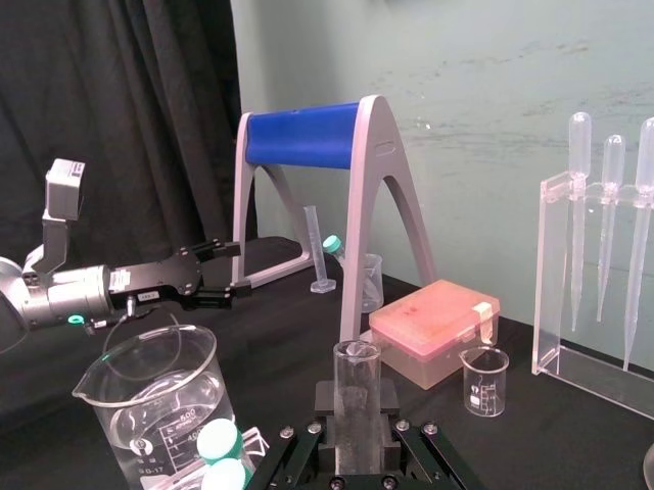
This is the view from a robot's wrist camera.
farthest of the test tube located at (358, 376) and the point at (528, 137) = point at (528, 137)
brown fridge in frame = nope
